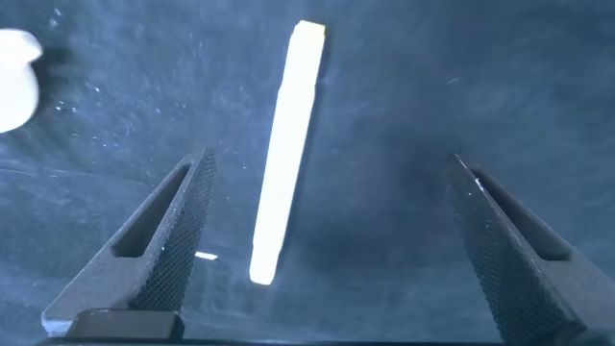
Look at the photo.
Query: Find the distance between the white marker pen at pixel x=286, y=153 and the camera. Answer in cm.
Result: 17.0 centimeters
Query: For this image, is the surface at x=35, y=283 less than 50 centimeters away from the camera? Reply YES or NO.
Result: YES
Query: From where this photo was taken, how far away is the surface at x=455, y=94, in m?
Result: 0.152 meters
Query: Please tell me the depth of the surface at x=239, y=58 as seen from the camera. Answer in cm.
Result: 15.0 centimeters
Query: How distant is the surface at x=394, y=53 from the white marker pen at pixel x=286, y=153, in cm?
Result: 7.3 centimeters
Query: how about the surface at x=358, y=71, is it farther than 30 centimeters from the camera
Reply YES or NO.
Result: NO
